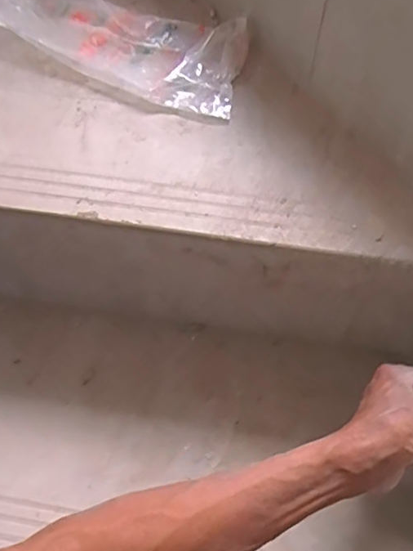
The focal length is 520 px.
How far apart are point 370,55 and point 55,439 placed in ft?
1.622

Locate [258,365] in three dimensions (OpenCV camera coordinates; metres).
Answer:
(0.058, 0.102, 0.587)

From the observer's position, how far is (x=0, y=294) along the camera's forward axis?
2.031ft

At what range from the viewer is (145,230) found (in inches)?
19.10

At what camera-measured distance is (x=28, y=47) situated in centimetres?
61.2

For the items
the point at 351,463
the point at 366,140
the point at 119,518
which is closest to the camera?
the point at 119,518

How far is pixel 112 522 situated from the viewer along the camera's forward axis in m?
0.332

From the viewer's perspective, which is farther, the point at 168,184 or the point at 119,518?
the point at 168,184

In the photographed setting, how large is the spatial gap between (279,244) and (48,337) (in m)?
0.295

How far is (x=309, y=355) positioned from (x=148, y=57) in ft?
1.301

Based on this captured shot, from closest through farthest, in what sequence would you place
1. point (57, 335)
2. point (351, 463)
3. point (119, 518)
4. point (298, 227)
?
point (119, 518) → point (351, 463) → point (298, 227) → point (57, 335)

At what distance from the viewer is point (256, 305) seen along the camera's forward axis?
57.5 centimetres

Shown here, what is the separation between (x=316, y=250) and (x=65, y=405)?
315 mm

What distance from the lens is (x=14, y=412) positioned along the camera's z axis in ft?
1.847

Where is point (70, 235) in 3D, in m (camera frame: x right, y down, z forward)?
(-0.137, -0.041, 0.519)

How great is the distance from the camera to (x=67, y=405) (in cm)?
56.3

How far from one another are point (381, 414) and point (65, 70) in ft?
1.624

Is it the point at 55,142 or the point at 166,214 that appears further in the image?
the point at 55,142

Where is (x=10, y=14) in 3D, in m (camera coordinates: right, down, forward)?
(-0.235, -0.312, 0.616)

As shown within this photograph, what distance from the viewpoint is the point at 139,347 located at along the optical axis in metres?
0.601

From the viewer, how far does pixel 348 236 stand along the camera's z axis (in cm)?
47.7

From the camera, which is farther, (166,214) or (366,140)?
(366,140)

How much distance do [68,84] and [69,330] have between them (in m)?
0.280
